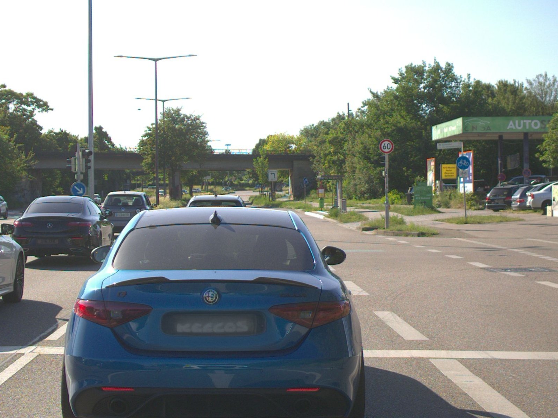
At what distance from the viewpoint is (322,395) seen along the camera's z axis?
645cm

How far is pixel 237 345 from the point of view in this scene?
21.4 ft

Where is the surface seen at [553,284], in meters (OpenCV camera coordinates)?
(4.59, 1.26, 20.11)

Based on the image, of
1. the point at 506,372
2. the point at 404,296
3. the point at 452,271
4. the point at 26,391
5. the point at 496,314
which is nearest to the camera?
the point at 26,391

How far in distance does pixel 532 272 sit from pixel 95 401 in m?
17.6

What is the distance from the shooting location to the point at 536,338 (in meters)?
12.7

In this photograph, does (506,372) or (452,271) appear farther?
(452,271)

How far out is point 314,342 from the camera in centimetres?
652

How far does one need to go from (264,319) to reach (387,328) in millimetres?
7225

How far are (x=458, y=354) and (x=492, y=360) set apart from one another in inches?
17.8

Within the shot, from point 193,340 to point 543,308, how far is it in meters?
10.2

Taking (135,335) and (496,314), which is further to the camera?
(496,314)

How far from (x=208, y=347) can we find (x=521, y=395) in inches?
143

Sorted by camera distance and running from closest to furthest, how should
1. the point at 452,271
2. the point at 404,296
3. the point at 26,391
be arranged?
the point at 26,391, the point at 404,296, the point at 452,271

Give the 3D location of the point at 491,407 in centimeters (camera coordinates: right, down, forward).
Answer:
(152, 141, 855)

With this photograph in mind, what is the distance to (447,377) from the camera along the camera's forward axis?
998cm

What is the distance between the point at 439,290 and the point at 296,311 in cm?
1265

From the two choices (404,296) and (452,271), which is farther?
(452,271)

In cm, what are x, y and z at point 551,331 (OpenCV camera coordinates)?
(305, 136, 1341)

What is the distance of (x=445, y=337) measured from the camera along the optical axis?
1269 cm

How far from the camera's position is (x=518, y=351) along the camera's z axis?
11668 millimetres

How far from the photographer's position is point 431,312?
50.1 feet

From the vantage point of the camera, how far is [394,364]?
423 inches
